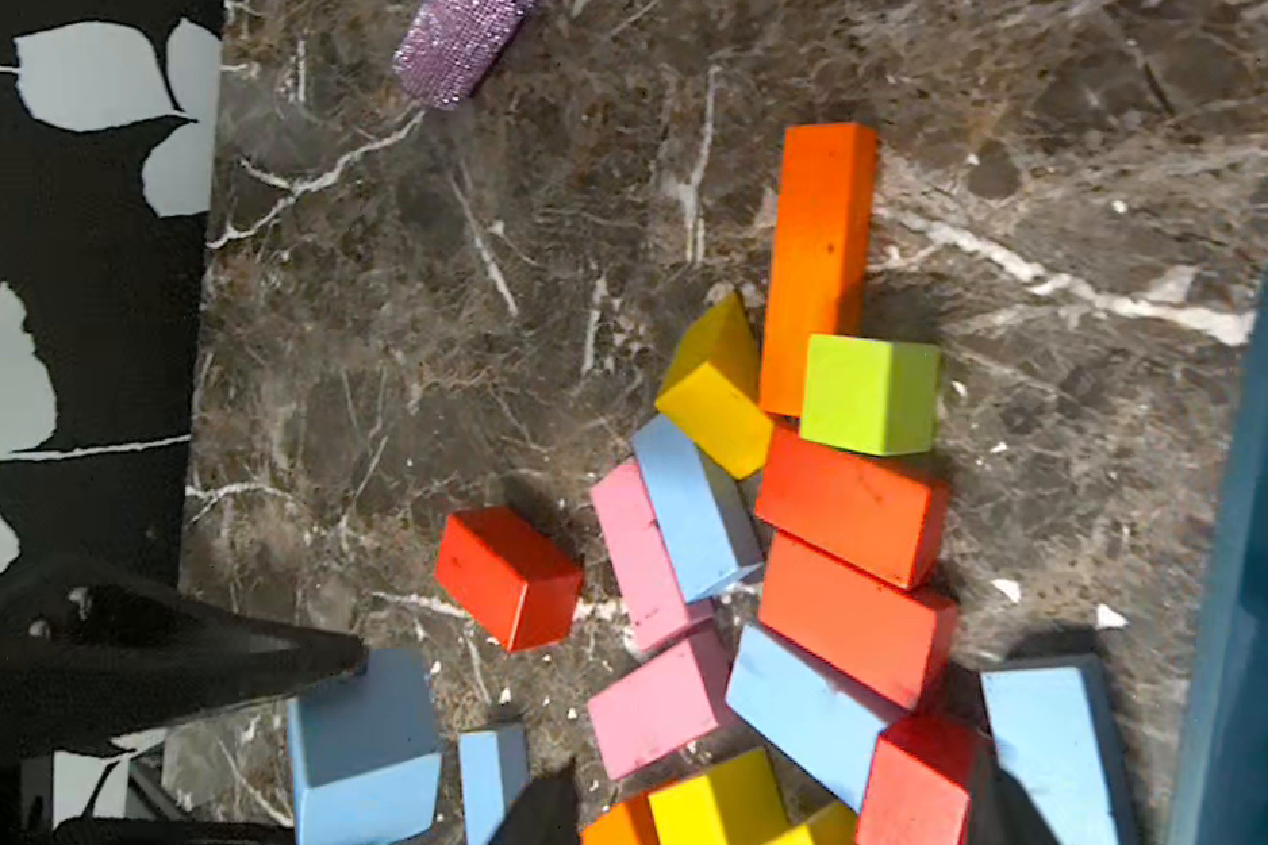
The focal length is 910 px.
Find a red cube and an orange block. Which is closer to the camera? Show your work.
Red cube: pixel (503, 571), depth ≈ 35.9 cm
Orange block: pixel (882, 633), depth ≈ 26.7 cm
Depths: 26.7 < 35.9
Answer: orange block
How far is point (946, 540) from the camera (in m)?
0.271
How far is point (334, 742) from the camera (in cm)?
19.5
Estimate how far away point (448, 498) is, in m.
0.436
